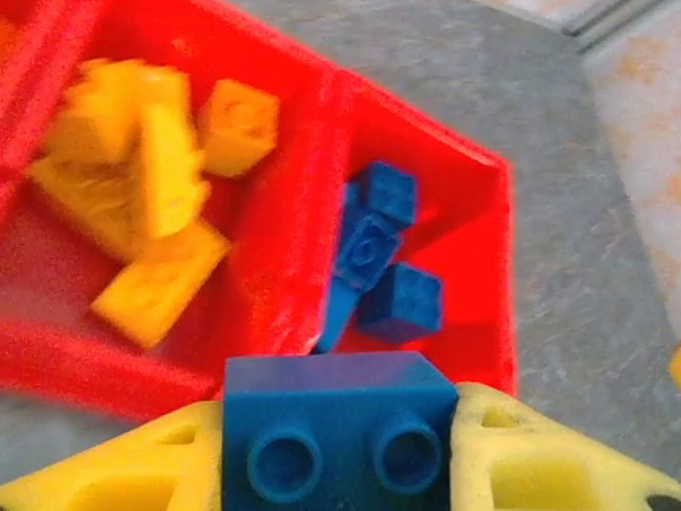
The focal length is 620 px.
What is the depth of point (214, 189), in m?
0.333
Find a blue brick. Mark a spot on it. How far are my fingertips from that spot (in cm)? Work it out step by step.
Where the fingertips would meet: pixel (343, 430), depth ~ 9.4 cm
Blue brick: pixel (386, 187), depth ~ 35.0 cm
Forward = object depth - fingertip depth = 35.0 - 9.4 = 25.6 cm
Right of the fingertips ~ 2.8 cm
Down from the fingertips ~ -4.2 cm
Straight-line distance = sqrt(forward**2 + right**2 + down**2) = sqrt(25.6**2 + 2.8**2 + (-4.2)**2) = 26.1 cm
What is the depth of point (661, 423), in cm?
47.5
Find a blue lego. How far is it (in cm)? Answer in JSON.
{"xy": [334, 470], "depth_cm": 7.7}
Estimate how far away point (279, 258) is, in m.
0.258
